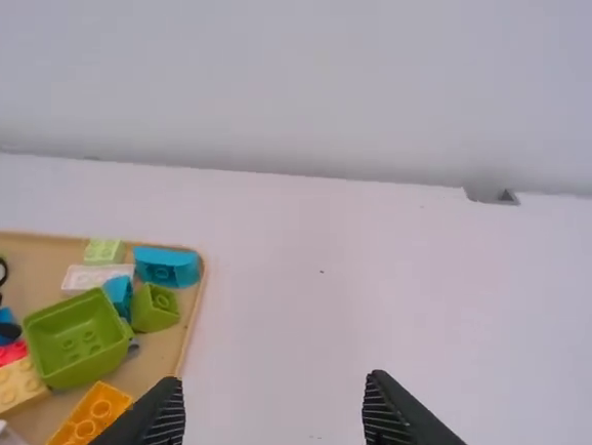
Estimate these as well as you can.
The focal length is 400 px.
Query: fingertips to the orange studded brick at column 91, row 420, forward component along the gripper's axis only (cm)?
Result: Roughly 12.7cm ahead of the tips.
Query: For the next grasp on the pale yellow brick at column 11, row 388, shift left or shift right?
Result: Left!
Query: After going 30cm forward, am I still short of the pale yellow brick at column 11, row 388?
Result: Nope
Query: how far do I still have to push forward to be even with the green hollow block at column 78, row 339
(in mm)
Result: About 191mm, forward only.
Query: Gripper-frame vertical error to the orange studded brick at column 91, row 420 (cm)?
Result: Shift 15.7cm down.
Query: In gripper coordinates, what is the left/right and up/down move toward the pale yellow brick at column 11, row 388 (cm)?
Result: It's 19.2cm left and 14.6cm down in the gripper's frame.
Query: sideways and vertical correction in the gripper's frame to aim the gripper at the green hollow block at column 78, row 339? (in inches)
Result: Go 6.3in left and 5.4in down.
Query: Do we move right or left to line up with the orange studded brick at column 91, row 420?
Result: Should be left.
